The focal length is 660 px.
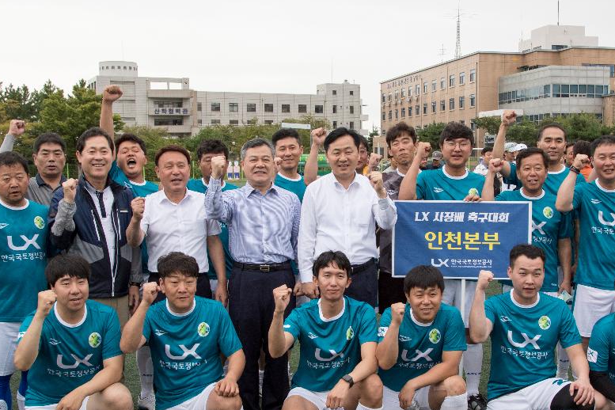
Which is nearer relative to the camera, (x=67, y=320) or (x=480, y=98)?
(x=67, y=320)

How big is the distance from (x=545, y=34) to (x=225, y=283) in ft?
242

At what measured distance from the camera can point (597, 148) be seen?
16.9 feet

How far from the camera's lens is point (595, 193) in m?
5.15

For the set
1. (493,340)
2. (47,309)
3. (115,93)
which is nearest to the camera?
(47,309)

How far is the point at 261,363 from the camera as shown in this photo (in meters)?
5.32

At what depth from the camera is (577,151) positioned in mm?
6058

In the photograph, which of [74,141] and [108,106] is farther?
[74,141]

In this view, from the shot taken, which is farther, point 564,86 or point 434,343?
point 564,86

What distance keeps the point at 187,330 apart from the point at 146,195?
183cm

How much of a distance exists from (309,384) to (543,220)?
2.41 metres

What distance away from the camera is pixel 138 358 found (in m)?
5.14

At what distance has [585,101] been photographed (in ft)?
208

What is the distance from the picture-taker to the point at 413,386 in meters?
4.22

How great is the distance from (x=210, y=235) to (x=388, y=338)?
1731 mm

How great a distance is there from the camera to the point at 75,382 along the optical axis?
4.24 metres

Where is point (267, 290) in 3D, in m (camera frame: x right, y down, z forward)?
(-0.29, 0.64, 4.90)

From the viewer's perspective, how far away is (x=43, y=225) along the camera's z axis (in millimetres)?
4731

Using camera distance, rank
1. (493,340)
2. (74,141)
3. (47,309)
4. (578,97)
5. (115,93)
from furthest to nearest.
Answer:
1. (578,97)
2. (74,141)
3. (115,93)
4. (493,340)
5. (47,309)

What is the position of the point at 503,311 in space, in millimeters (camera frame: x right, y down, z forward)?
(1365, 741, 4520)

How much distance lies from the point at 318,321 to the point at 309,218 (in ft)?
2.91

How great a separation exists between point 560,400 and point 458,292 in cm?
136

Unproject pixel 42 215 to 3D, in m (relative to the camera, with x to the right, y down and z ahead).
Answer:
(-1.89, 0.08, 4.75)
